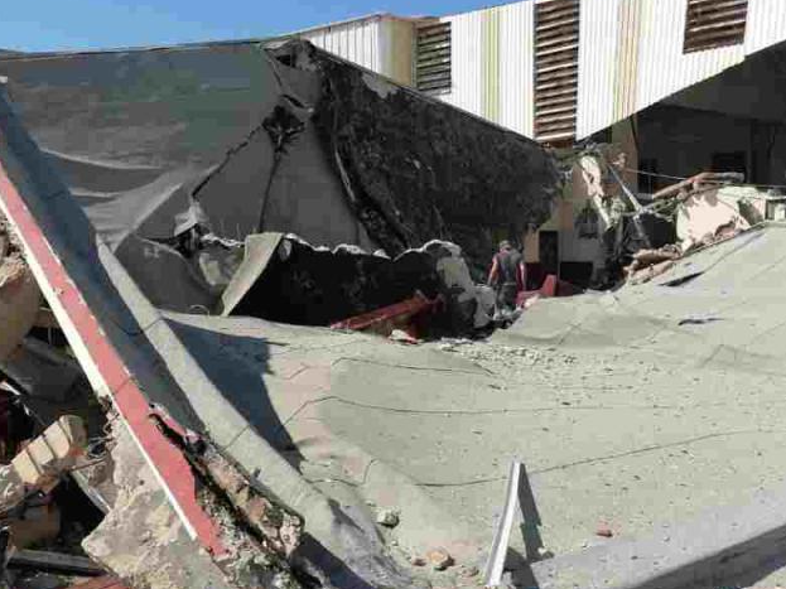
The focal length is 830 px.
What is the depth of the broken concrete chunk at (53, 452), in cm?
287.9
